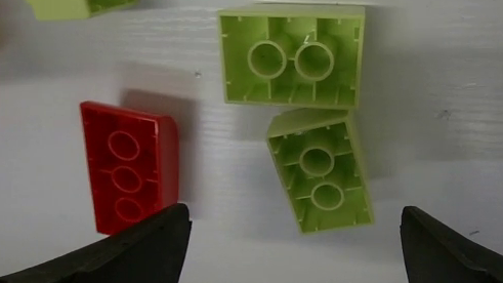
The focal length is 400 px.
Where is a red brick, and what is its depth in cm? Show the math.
Pixel: (129, 176)
Edges: (88, 169), (178, 157)
Span in the image = sqrt((178 - 88)^2 + (169 - 157)^2) = 91 px
Actual span ≈ 3.6 cm
Distance = focal length * actual span / span in the image = 400 * 3.6 / 91 = 15.8 cm
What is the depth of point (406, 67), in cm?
15.1
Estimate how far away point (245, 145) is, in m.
0.18
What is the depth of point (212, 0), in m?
0.15
